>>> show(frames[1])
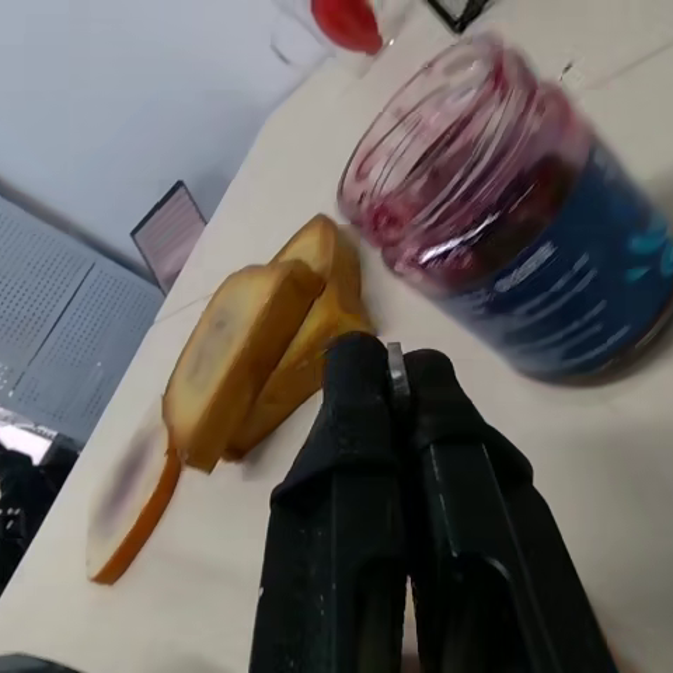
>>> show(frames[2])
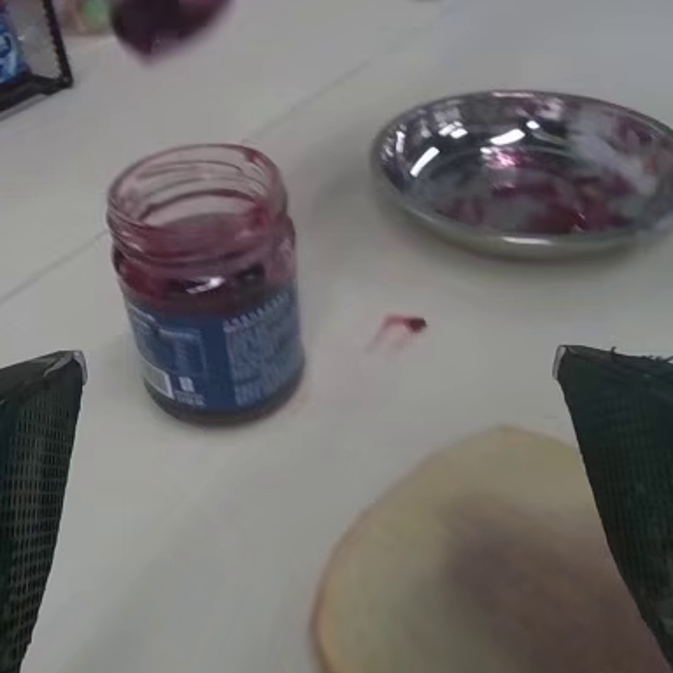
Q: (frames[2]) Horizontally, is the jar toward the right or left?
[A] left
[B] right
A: [A]
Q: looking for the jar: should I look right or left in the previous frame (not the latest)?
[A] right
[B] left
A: [A]
